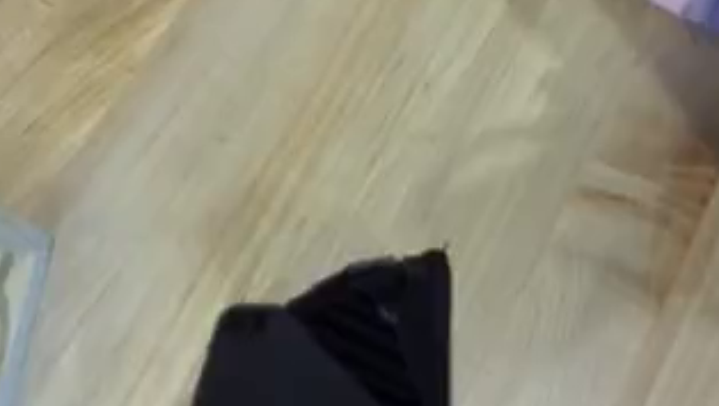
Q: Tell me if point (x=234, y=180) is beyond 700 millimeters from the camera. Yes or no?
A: No
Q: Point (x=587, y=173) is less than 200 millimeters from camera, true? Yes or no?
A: No
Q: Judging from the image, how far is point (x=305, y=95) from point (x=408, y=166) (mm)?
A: 53 millimeters
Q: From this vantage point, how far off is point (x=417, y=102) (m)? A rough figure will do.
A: 0.33 meters
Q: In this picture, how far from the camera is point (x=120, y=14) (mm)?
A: 368 millimeters
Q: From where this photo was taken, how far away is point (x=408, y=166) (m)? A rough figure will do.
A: 0.32 meters
